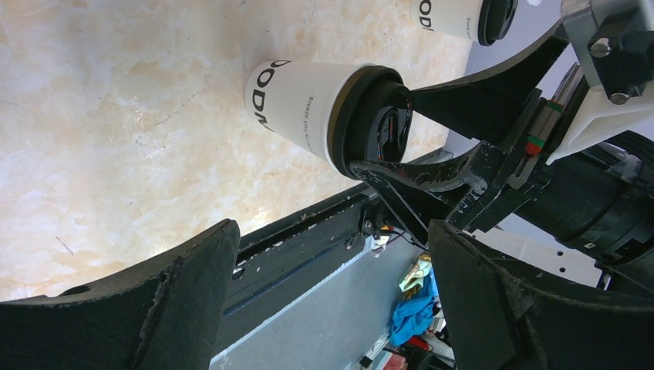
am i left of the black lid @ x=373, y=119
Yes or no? Yes
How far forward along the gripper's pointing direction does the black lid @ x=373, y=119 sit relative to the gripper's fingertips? 0.101 meters
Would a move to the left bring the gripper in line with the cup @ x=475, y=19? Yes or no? No
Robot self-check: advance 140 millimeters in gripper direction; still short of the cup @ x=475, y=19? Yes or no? Yes
